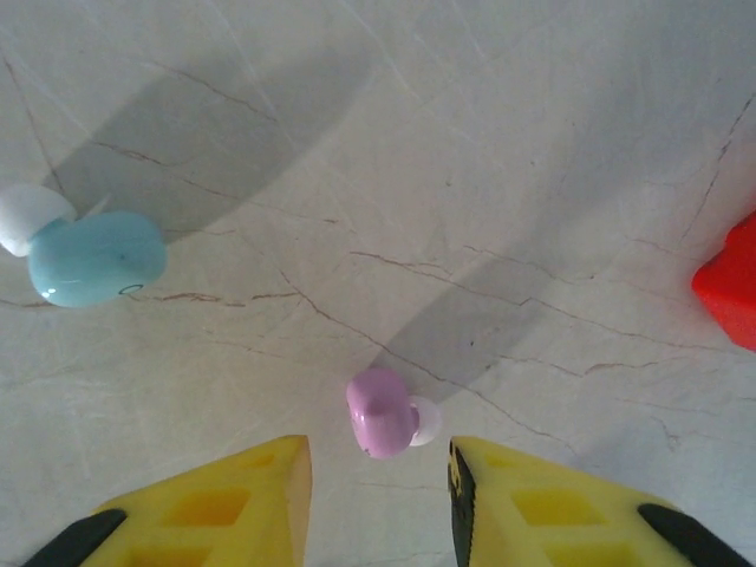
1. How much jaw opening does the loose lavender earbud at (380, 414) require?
Just about 1.9 centimetres.
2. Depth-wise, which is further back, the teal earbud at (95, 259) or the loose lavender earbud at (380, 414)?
The loose lavender earbud, by depth.
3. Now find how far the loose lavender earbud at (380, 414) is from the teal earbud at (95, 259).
About 6.6 centimetres, straight-line.
